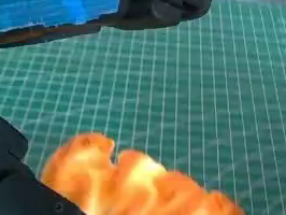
Farther one, the spot at (226, 180) or the spot at (203, 45)? Tell me briefly.
Answer: the spot at (203, 45)
From this vantage point, how far off is the spot at (243, 141)? [cm] Roughly is fine. Tell me briefly.
Answer: Its depth is about 29 centimetres.
How far into the scene is the spot at (146, 113), counting from the camera? [cm] Roughly is fine. Tell me briefly.
Answer: Close to 30 centimetres.
how far away is the spot at (73, 128) from the camera in this shot
[cm] Roughly is fine. Tell me briefly.
Answer: The camera is 29 centimetres from the spot at (73, 128).
How far is the spot at (73, 128) located from the spot at (243, 141)? [cm] Roughly is fine. Tell me briefly.
Answer: Roughly 12 centimetres in a straight line.
What distance is the spot at (233, 182) from the camera at? [cm] Roughly is fine. Tell me briefly.
Answer: The depth is 27 centimetres.
Depth reading at the spot at (178, 109)? [cm] Roughly is fine. Tell me briefly.
Answer: It's roughly 31 centimetres from the lens.
